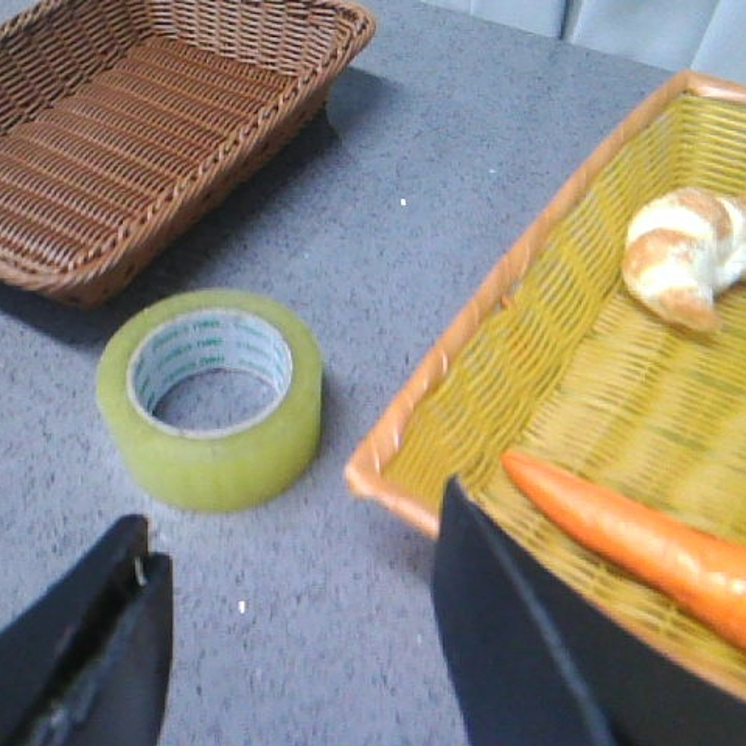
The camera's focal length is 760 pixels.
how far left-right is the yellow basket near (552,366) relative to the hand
Right by 13.7 cm.
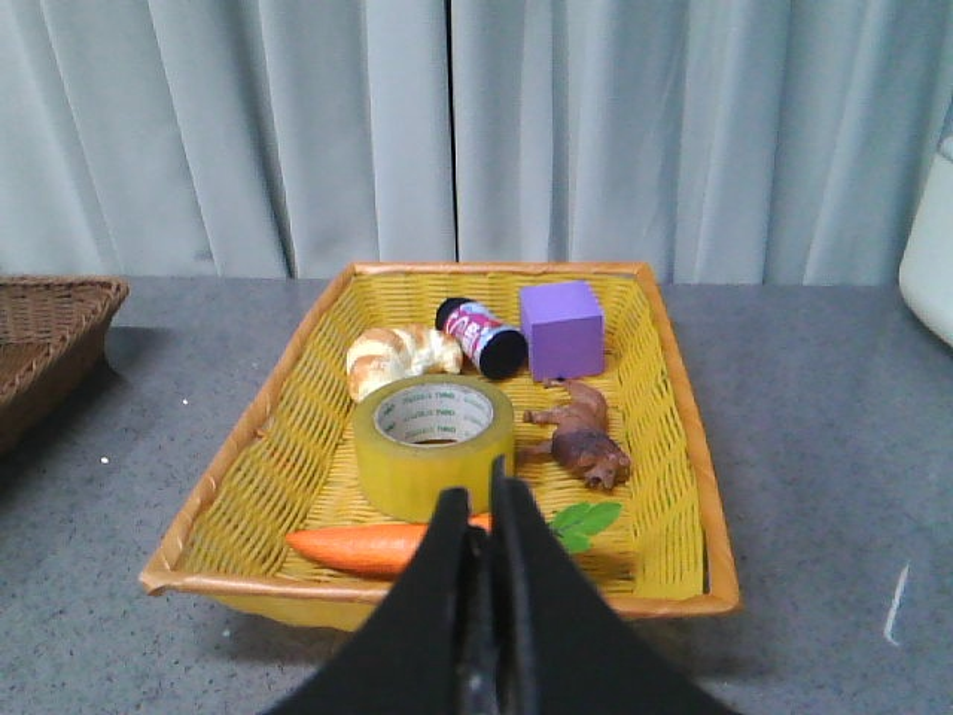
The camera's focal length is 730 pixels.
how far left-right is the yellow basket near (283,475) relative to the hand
Left by 12.9 cm.
